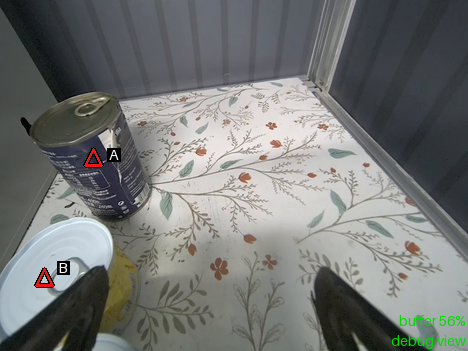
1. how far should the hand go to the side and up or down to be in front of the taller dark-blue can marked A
9.5 centimetres left / 0.9 centimetres up
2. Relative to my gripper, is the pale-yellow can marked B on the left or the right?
Left
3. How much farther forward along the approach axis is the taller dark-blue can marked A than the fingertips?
Around 9.7 centimetres
